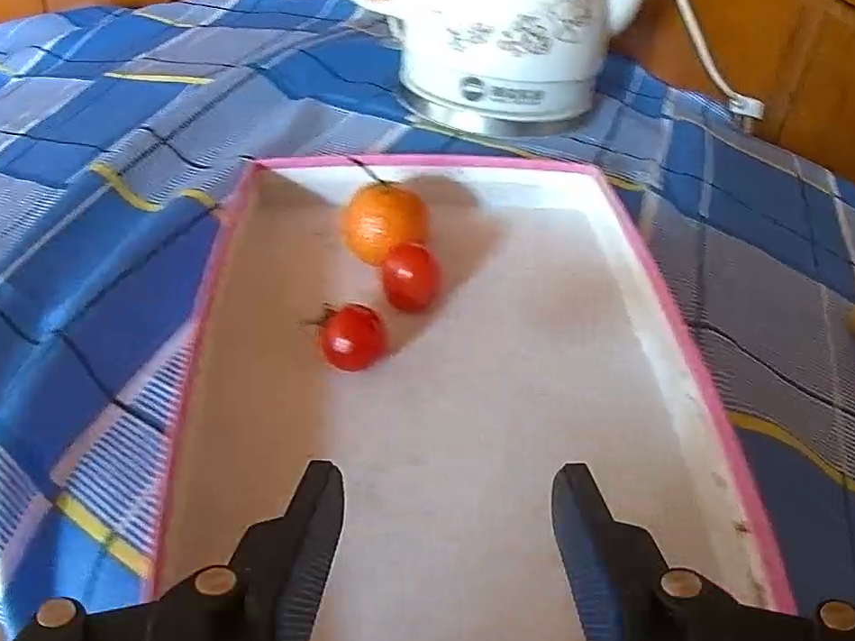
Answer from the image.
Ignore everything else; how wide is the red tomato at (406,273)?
2.5 cm

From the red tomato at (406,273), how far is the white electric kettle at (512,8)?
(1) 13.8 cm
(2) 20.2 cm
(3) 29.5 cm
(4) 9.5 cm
(2) 20.2 cm

